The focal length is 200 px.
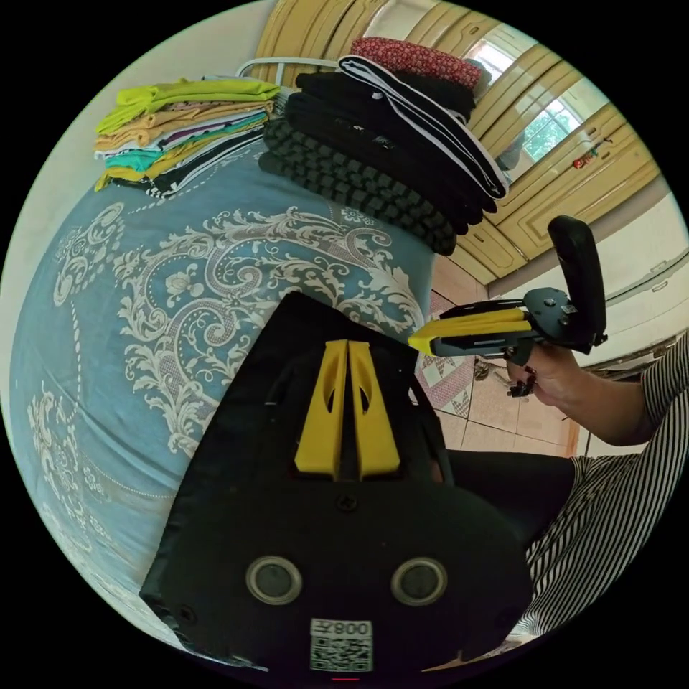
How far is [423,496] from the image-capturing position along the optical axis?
4.7 centimetres

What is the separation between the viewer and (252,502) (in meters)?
0.04

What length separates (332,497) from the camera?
4.8cm

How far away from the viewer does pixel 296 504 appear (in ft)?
0.15

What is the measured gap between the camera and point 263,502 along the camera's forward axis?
4.5cm

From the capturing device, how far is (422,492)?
4.8 cm
